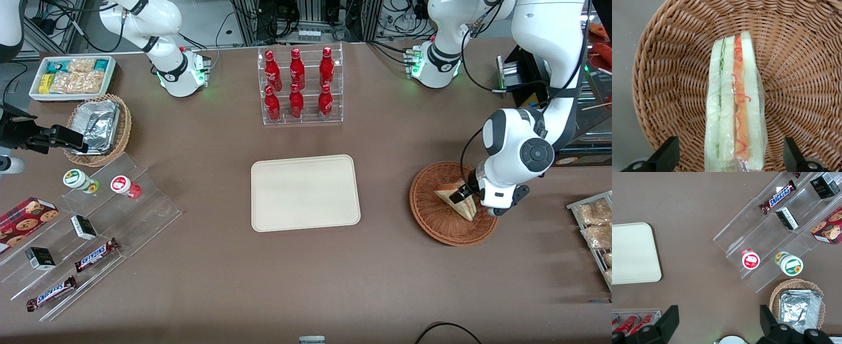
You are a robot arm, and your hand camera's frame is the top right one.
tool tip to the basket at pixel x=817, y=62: 0.145 m.
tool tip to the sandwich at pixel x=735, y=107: 0.030 m.
